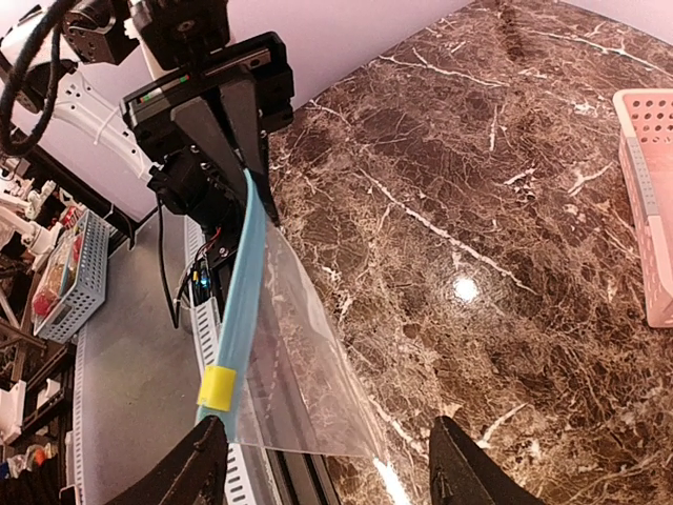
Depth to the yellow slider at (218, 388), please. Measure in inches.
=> 4 in
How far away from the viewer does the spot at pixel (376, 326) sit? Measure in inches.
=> 14 in
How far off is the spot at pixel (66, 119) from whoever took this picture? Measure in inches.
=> 15 in
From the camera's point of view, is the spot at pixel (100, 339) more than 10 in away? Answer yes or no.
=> yes
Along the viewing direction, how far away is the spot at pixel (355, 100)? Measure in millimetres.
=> 571 mm
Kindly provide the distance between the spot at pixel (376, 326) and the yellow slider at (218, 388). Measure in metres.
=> 0.25 m
